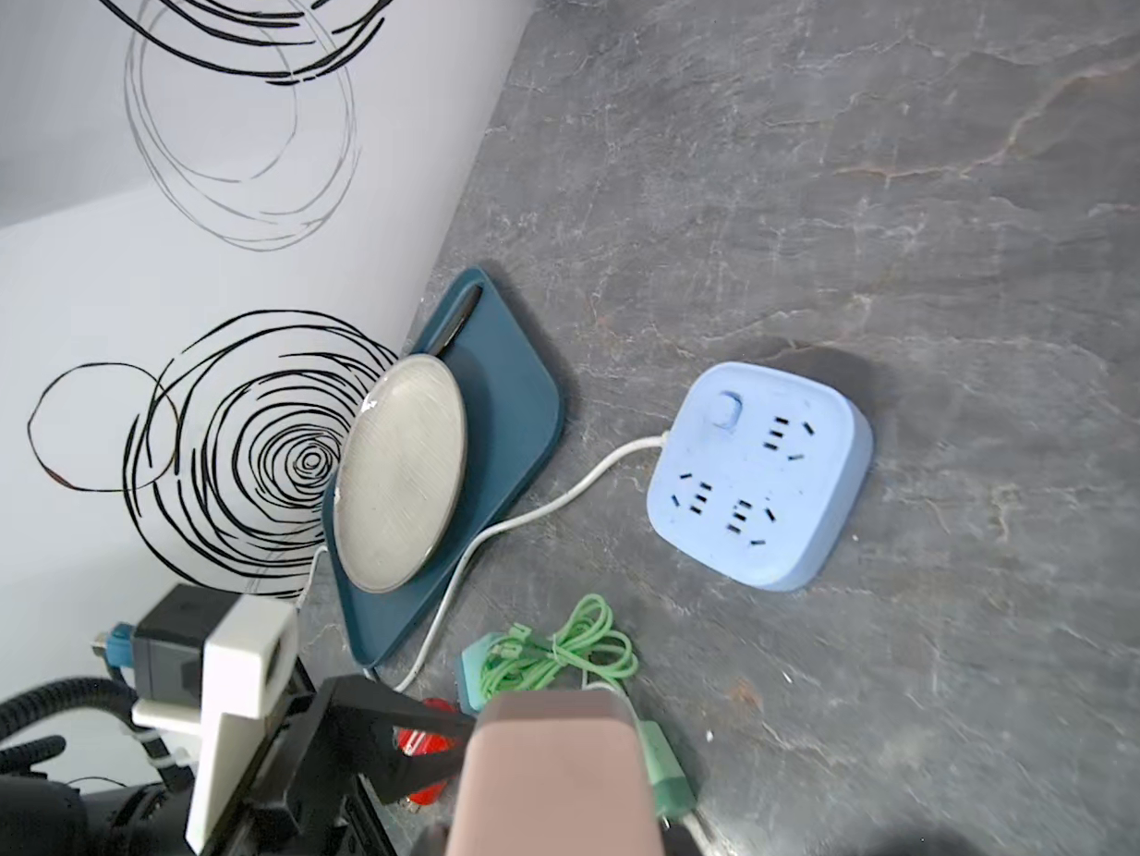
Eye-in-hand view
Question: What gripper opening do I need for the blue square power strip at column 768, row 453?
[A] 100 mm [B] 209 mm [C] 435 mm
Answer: A

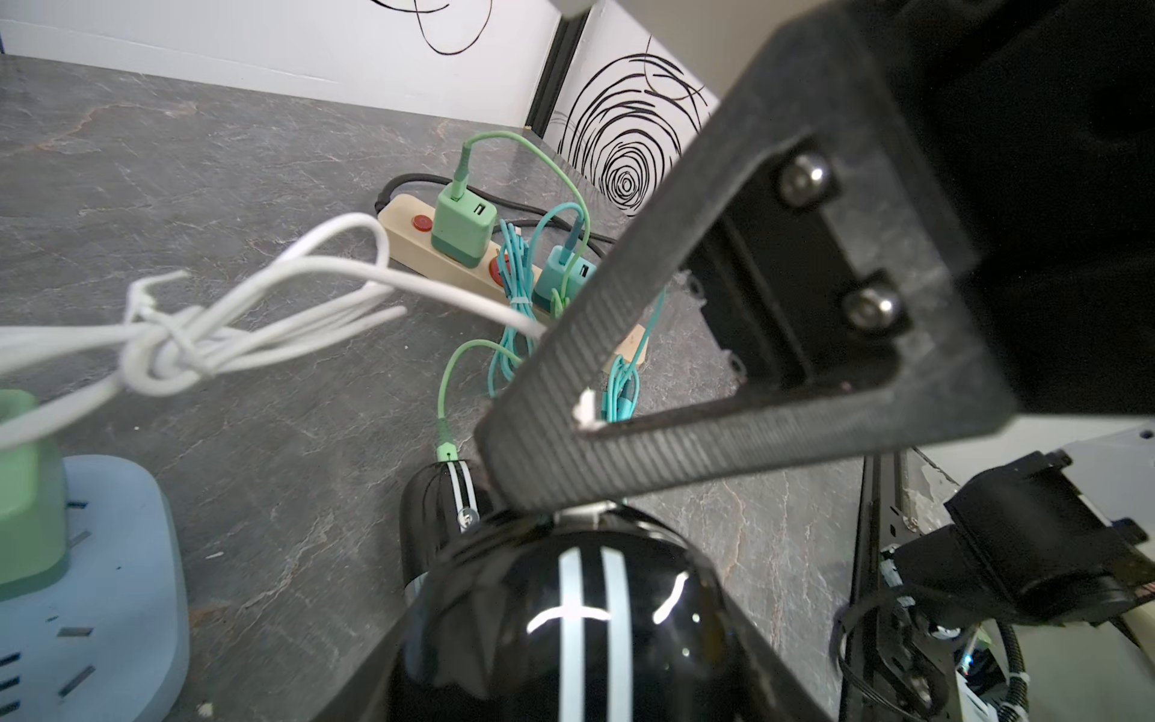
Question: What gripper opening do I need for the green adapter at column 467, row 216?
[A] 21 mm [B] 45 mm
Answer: B

